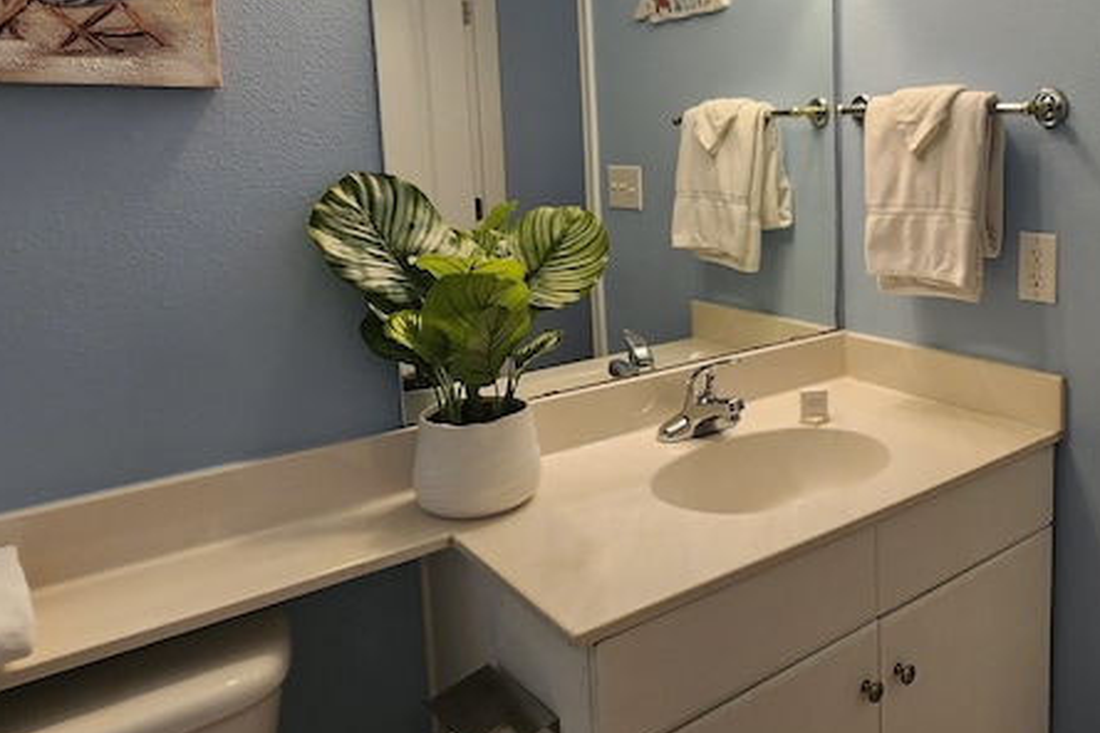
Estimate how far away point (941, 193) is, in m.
1.486
